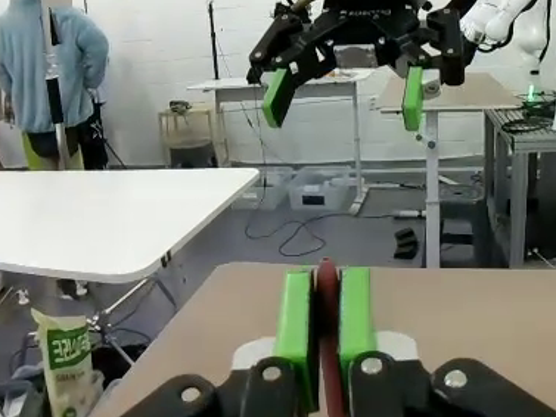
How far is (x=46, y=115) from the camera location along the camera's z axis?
246.3cm

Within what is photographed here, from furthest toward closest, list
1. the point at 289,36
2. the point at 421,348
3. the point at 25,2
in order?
the point at 25,2 → the point at 421,348 → the point at 289,36

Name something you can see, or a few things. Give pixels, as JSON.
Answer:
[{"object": "reddish-brown pen", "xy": [326, 341]}]

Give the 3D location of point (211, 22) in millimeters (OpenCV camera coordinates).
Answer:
(-544, -1458, 4046)

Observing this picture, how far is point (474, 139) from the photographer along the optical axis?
3.816 m

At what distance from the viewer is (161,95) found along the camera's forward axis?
451.2 centimetres

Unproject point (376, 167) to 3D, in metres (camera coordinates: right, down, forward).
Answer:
(0.755, -0.313, 4.042)

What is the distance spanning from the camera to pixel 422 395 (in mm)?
108

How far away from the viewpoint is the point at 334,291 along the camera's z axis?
0.150 m

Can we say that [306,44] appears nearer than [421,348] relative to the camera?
Yes

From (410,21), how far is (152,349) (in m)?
0.451

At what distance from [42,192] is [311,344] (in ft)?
4.312

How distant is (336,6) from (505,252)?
2137mm

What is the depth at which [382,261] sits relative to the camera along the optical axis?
110.80 inches

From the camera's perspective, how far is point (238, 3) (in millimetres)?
4036

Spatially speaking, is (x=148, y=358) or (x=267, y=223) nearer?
(x=148, y=358)

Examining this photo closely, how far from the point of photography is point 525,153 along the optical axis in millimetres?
1951

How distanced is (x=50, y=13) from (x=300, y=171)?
257.9 centimetres
